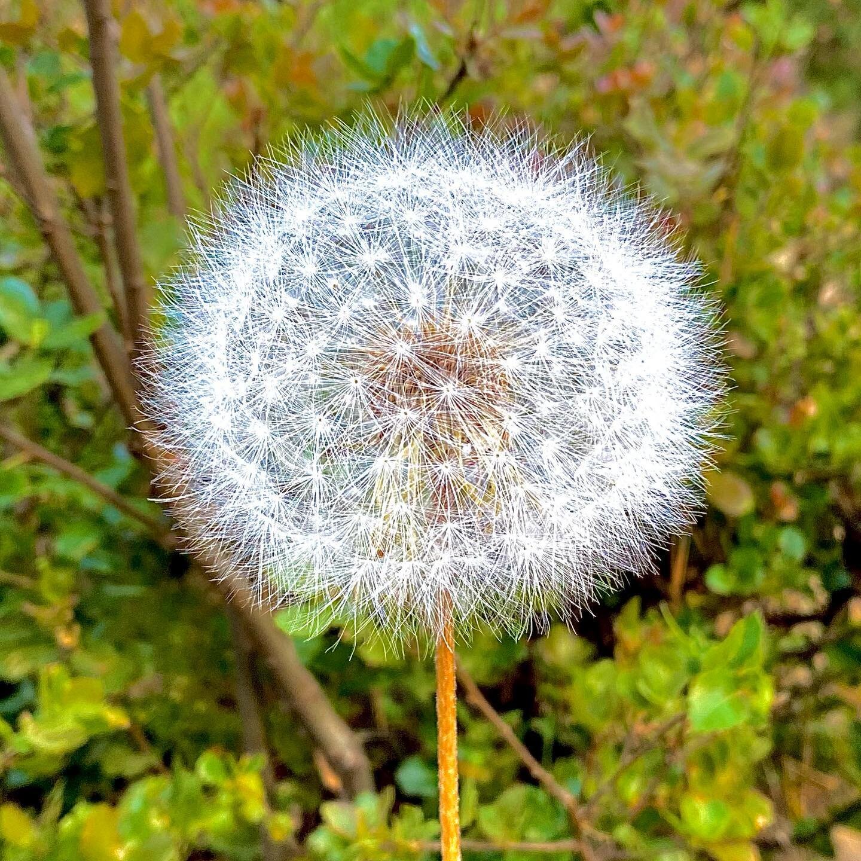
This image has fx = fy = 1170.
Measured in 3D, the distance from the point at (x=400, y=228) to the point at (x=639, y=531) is 0.03 m.
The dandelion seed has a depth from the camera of 0.09 m.
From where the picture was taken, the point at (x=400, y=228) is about 0.10 m away.
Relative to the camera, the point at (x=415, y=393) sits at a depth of 0.09 m.
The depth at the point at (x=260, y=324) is 0.10 m.
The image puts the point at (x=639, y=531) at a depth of 0.10 m.
